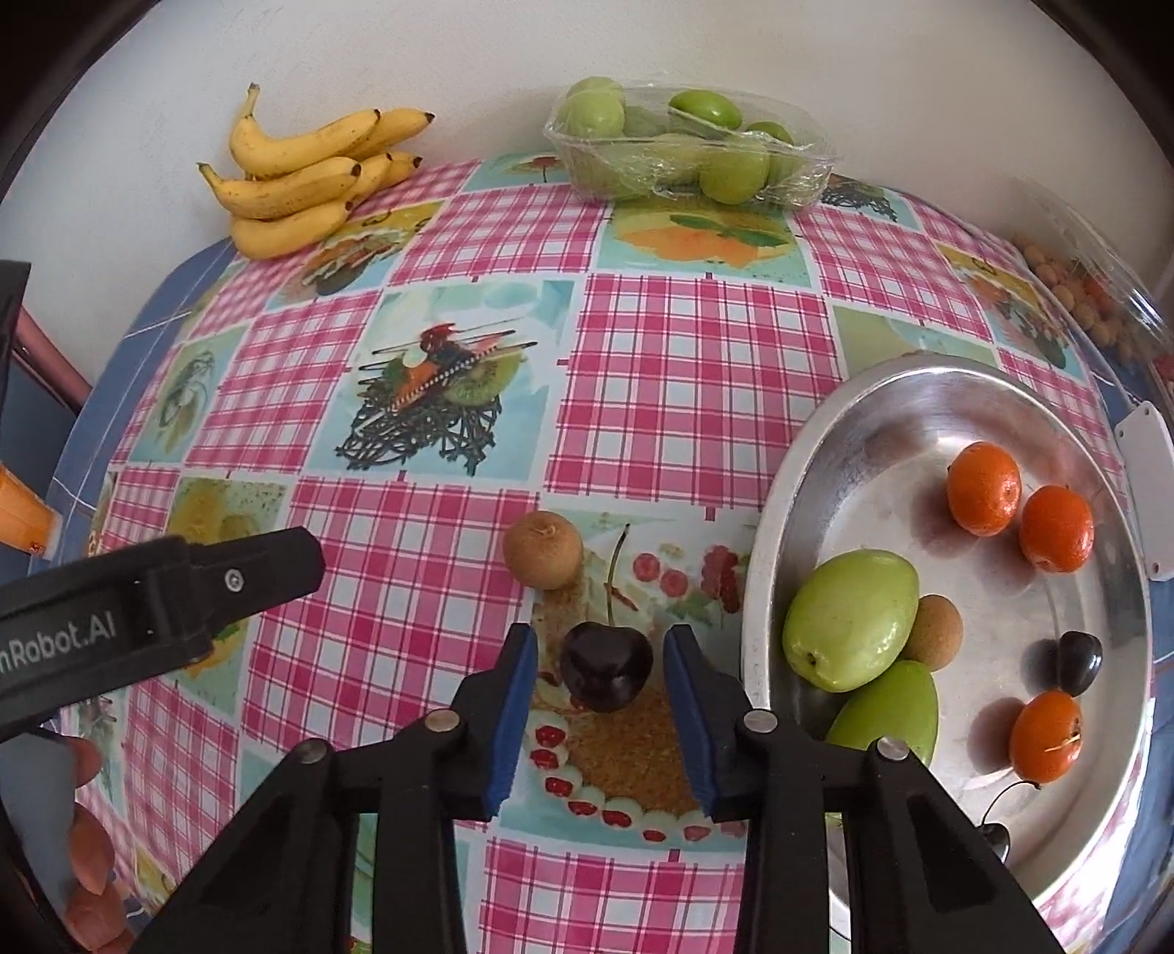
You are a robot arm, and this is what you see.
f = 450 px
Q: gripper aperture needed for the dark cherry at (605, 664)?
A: The real-world width of the dark cherry at (605, 664) is close to 2.7 cm.
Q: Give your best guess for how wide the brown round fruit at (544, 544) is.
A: The breadth of the brown round fruit at (544, 544) is about 2.5 cm.
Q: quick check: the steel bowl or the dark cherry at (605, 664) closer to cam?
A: Looking at the steel bowl and the dark cherry at (605, 664), the camera sits closer to the dark cherry.
